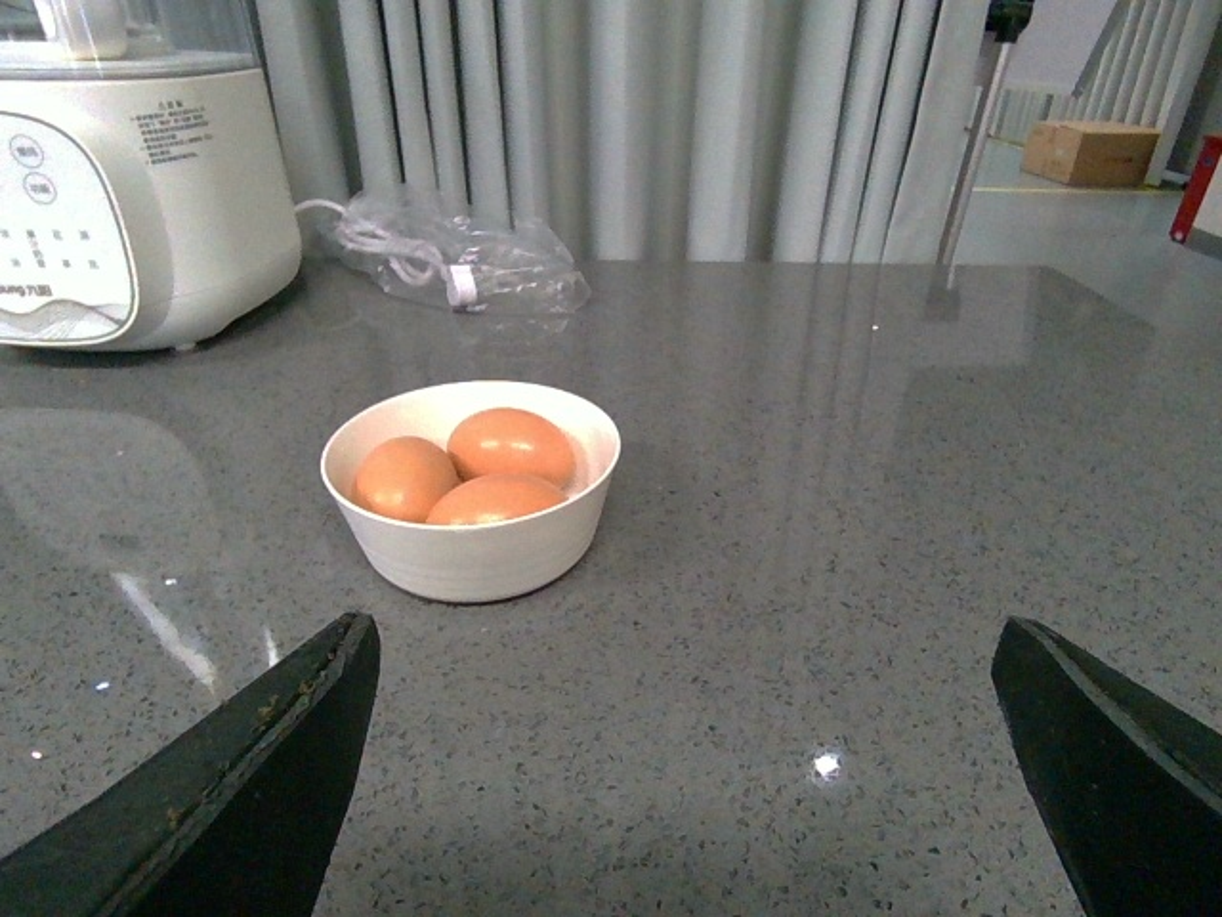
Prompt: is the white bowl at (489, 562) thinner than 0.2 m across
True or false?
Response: true

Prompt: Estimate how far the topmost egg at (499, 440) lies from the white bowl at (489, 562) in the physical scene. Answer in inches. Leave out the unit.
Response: 2.9

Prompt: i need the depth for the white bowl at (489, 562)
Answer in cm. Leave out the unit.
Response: 27.4

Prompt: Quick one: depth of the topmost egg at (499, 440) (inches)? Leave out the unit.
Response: 13.0

